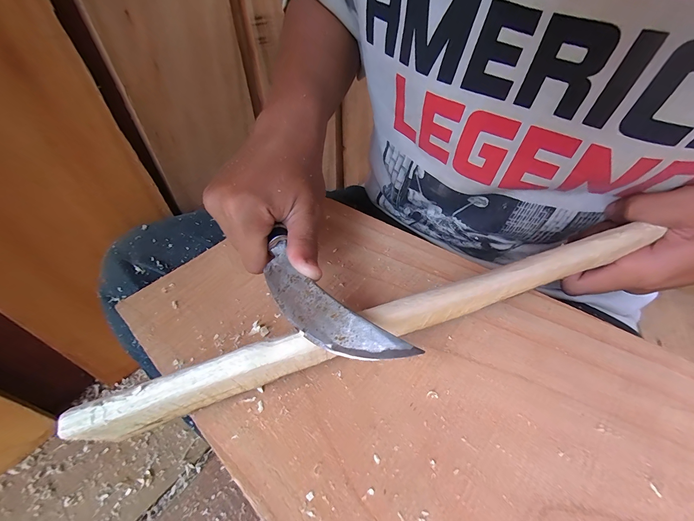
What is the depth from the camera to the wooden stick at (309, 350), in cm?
15.9
